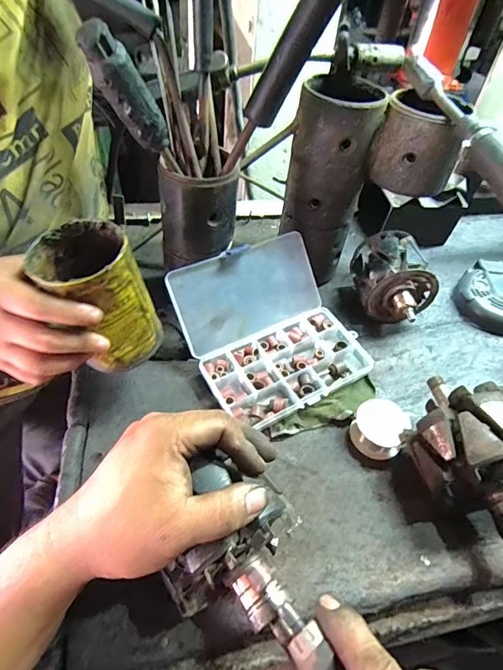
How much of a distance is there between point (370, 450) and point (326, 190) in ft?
0.931

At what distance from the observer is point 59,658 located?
0.929 feet

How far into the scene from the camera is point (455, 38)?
0.753 m

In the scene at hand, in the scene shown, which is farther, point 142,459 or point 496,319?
point 496,319

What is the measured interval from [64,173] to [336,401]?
370mm

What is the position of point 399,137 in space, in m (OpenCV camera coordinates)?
(0.148, -0.198, 0.411)

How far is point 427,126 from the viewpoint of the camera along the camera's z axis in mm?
393

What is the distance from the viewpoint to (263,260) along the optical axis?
485mm

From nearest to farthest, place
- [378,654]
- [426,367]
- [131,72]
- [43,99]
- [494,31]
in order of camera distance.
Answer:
[378,654], [131,72], [43,99], [426,367], [494,31]

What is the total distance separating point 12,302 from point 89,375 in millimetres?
149

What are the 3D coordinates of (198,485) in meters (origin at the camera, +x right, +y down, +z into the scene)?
(-0.036, 0.101, 0.276)

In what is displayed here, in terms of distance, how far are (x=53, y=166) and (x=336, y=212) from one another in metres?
0.307

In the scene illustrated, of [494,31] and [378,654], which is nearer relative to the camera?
[378,654]

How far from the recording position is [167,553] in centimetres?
24.4

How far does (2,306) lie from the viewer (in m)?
0.293

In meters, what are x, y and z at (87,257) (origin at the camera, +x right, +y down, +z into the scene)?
(-0.145, -0.068, 0.362)

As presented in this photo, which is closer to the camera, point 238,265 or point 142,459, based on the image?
point 142,459

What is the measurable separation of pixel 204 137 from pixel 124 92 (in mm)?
129

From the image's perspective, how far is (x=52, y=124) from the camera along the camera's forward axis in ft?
1.289

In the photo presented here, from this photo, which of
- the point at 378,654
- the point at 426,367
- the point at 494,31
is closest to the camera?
the point at 378,654

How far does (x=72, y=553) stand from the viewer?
0.795ft

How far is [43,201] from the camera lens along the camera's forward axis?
16.01 inches

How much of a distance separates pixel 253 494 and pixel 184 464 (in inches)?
1.92
